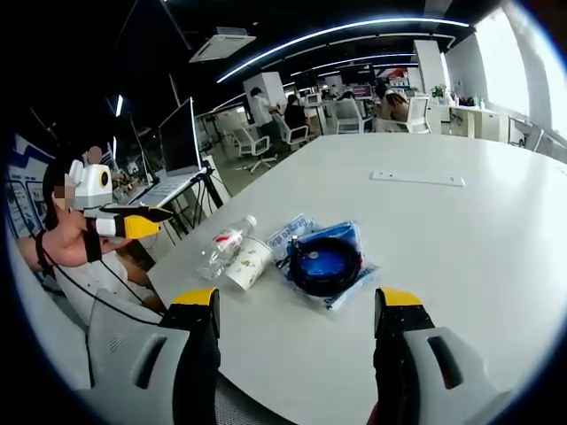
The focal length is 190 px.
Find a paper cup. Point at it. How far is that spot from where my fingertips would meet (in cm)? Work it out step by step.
Where the fingertips would meet: at (307, 283), depth ≈ 12.8 cm
Paper cup: at (251, 261), depth ≈ 28.7 cm
Ahead = object depth − fingertip depth = 28.7 − 12.8 = 15.9 cm
Right of the fingertips ≈ -7.7 cm
Down from the fingertips ≈ 3.2 cm
Total distance = √(ahead² + right² + down²) = √(15.9² + (-7.7)² + 3.2²) = 18.0 cm
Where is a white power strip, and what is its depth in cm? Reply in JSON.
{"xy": [392, 176], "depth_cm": 48.3}
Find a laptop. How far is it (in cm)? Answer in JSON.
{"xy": [178, 136], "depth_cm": 53.8}
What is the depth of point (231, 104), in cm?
477.3
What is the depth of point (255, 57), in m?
3.61
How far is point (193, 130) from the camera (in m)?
0.48
